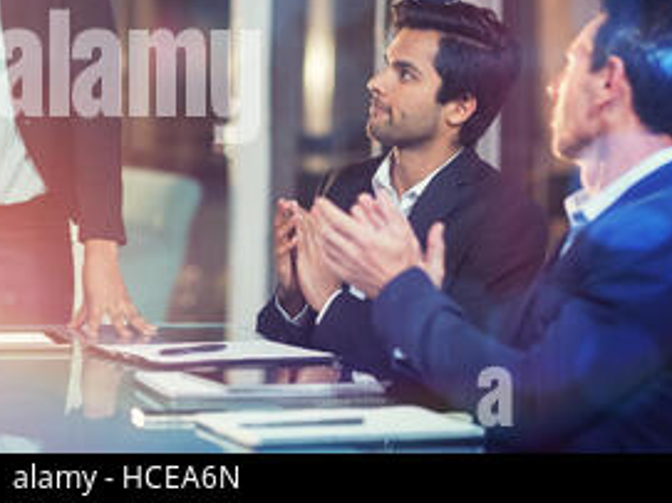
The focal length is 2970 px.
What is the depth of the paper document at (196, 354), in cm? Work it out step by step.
Edges: (99, 356), (325, 351)
Actual span ~ 32.2 cm
Apparent span = sqrt((325 - 99)**2 + (356 - 351)**2) = 226 px
Depth = focal length * actual span / apparent span = 2970 * 32.2 / 226 = 423.2 cm
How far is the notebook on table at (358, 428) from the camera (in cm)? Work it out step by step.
Edges: (195, 432), (477, 424)
Actual span ~ 31.1 cm
Apparent span = sqrt((477 - 195)**2 + (432 - 424)**2) = 282 px
Depth = focal length * actual span / apparent span = 2970 * 31.1 / 282 = 327.5 cm
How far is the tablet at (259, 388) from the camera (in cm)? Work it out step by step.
Edges: (138, 391), (381, 383)
Actual span ~ 30.4 cm
Apparent span = sqrt((381 - 138)**2 + (391 - 383)**2) = 243 px
Depth = focal length * actual span / apparent span = 2970 * 30.4 / 243 = 371.6 cm
